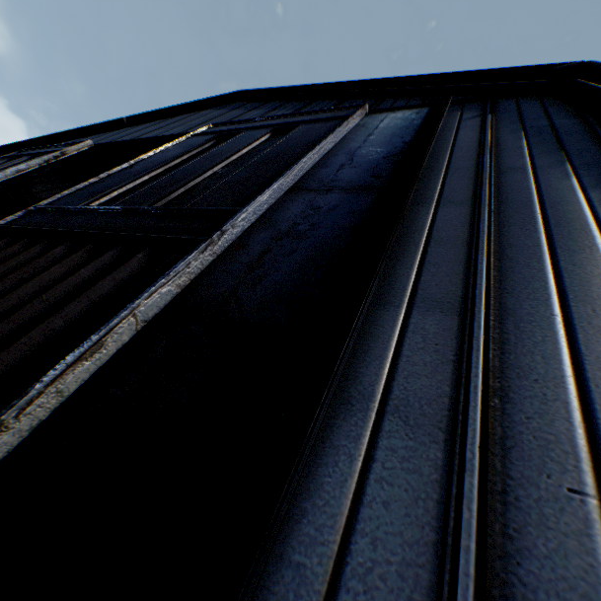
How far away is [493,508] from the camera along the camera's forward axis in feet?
4.28

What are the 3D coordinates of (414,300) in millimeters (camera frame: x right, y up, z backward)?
(847, 2, -2340)

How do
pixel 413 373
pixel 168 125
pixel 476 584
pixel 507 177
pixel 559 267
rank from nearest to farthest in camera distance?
pixel 476 584 < pixel 413 373 < pixel 559 267 < pixel 507 177 < pixel 168 125

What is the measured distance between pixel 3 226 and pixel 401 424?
6.55 meters

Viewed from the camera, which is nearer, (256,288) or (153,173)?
(256,288)

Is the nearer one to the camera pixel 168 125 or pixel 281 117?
pixel 281 117

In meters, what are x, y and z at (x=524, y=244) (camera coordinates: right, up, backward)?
(1.85, 0.47, -2.62)

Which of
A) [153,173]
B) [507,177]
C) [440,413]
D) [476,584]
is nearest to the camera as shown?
[476,584]

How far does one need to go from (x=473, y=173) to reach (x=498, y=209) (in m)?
1.03

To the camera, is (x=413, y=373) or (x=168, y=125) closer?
(x=413, y=373)

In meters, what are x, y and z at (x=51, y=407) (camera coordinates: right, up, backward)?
(-1.66, -0.71, -2.09)

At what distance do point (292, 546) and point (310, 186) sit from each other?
413 centimetres

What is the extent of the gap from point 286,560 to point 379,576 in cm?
37

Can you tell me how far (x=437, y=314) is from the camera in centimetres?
219

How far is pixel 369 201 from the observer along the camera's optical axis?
3731 millimetres

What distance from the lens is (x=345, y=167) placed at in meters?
4.82

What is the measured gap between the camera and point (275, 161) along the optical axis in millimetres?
5217

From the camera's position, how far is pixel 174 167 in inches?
649

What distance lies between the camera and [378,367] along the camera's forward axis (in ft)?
6.37

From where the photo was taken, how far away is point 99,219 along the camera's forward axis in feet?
15.0

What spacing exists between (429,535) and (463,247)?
2.22m

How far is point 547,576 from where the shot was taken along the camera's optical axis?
113cm

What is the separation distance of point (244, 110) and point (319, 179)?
9.53 metres
